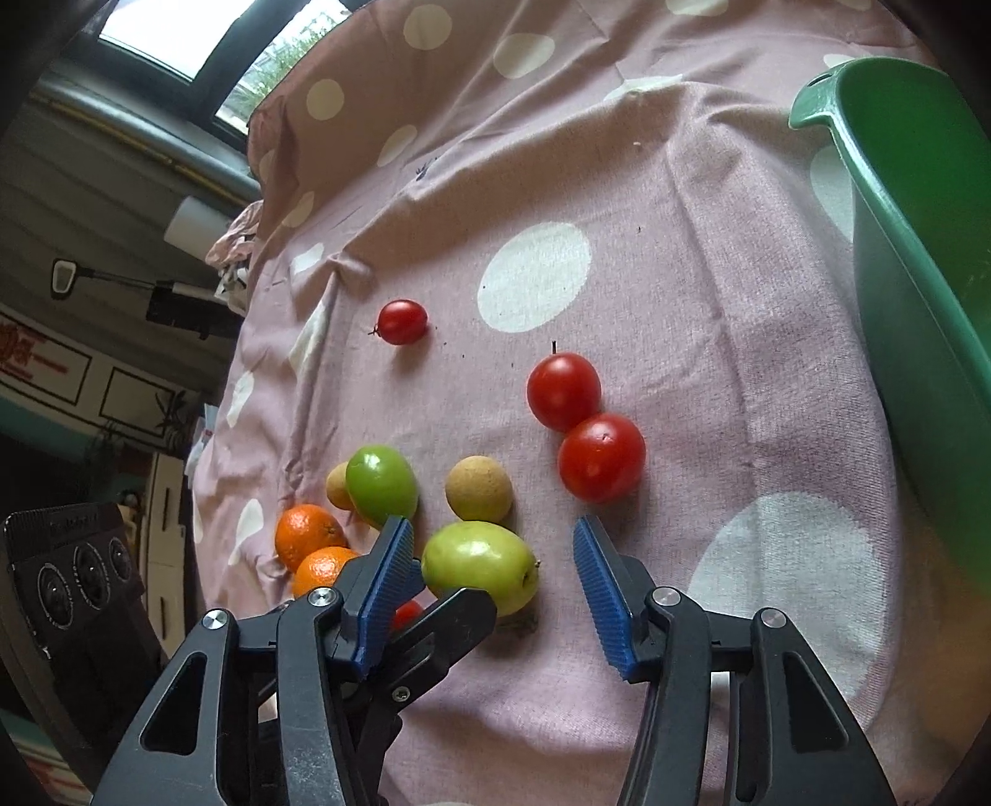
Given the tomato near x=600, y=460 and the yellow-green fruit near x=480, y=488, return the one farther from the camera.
Probably the yellow-green fruit.
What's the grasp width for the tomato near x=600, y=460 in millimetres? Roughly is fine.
It's about 30 millimeters across.
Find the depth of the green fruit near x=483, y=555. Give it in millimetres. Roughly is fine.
The camera is 121 millimeters from the green fruit near x=483, y=555.
